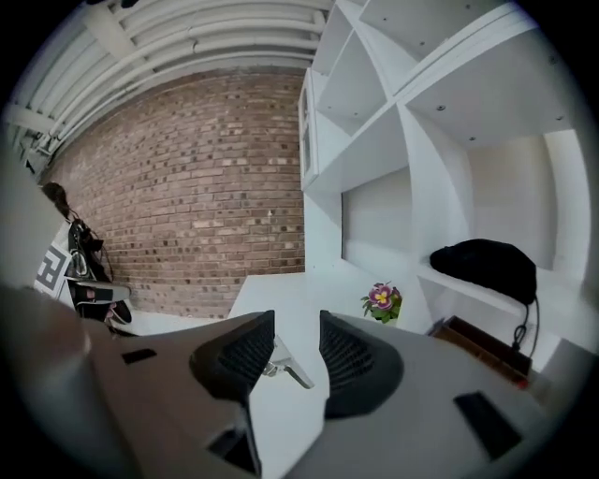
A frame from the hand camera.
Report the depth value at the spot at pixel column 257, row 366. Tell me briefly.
Close to 75 millimetres.
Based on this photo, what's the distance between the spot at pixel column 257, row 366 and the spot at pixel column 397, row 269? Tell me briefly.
They're about 611 millimetres apart.
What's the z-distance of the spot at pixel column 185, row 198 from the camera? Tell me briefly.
I'd estimate 794 millimetres.
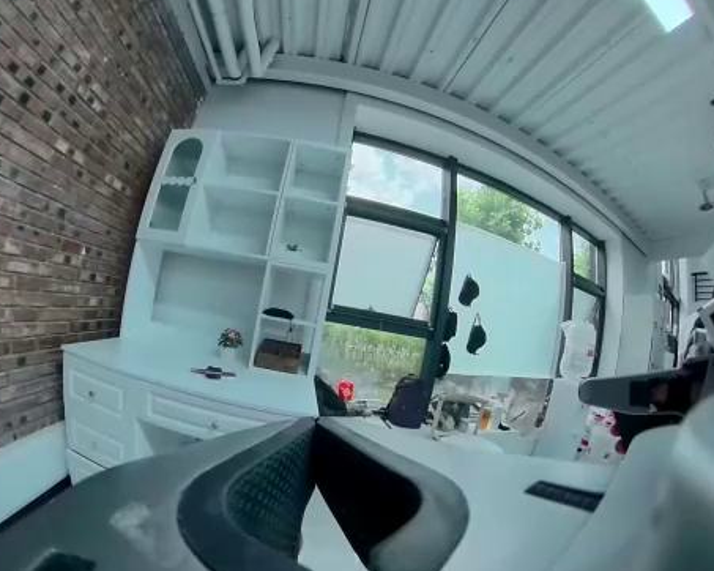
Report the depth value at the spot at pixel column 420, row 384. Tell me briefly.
Close to 1619 millimetres.
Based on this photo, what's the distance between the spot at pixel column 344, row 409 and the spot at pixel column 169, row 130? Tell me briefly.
They're about 2125 millimetres apart.
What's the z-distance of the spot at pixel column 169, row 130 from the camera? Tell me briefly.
I'd estimate 1036 millimetres.
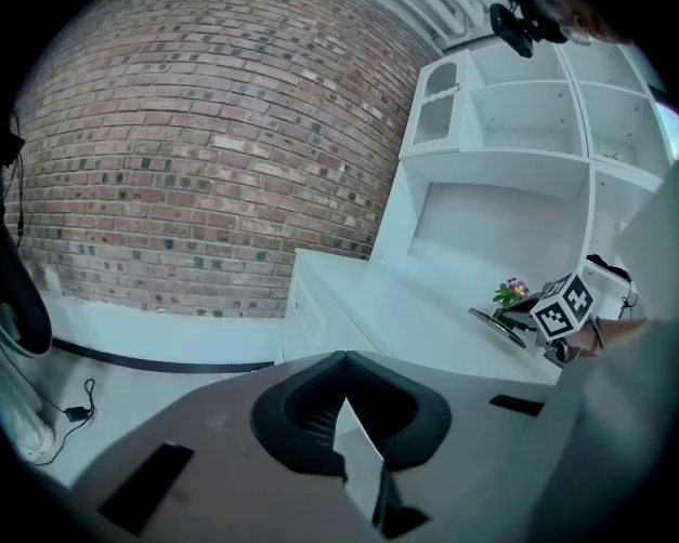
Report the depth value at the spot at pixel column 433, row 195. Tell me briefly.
Close to 779 millimetres.
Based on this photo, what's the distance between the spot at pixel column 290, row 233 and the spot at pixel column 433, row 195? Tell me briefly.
They're about 774 millimetres apart.
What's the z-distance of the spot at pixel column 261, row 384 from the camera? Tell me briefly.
I'd estimate 64 millimetres.
